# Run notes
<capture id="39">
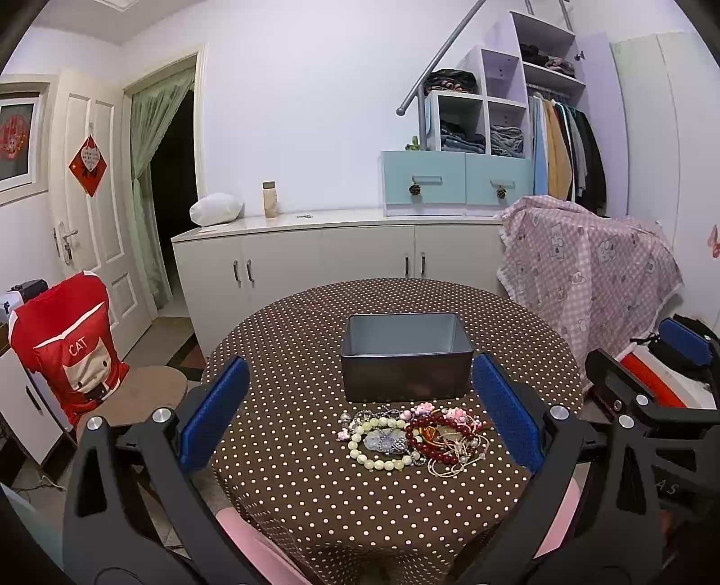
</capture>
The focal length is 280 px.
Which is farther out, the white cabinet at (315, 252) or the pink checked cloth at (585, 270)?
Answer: The white cabinet is the more distant one.
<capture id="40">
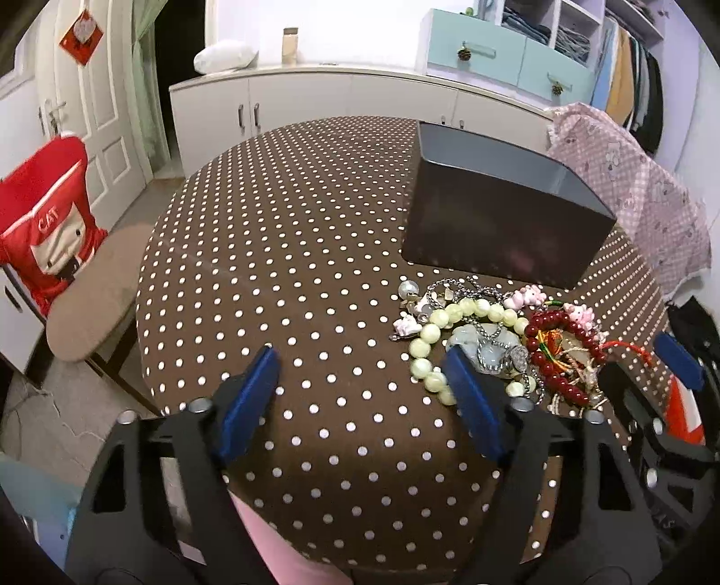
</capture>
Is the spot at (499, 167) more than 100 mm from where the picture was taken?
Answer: Yes.
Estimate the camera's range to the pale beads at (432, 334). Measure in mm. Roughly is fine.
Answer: Roughly 128 mm.
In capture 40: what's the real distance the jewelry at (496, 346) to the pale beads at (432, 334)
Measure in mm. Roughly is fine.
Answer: Just about 33 mm.
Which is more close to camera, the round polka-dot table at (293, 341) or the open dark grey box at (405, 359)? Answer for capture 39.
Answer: The open dark grey box is the nearer one.
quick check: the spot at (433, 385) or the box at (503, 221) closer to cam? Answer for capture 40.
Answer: The nearer one is the spot at (433, 385).
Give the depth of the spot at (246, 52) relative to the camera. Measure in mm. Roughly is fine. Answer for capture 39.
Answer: That's 1180 mm.
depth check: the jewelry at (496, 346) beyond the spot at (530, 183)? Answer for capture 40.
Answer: No.
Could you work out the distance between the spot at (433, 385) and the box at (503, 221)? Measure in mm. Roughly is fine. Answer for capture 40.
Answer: They're about 97 mm apart.
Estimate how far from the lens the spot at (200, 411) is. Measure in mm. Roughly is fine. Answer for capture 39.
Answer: Close to 69 mm.
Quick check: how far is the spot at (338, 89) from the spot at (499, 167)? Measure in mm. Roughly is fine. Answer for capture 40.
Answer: It's about 833 mm.
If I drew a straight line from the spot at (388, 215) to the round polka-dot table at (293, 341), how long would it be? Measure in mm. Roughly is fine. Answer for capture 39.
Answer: Straight line: 877 mm.
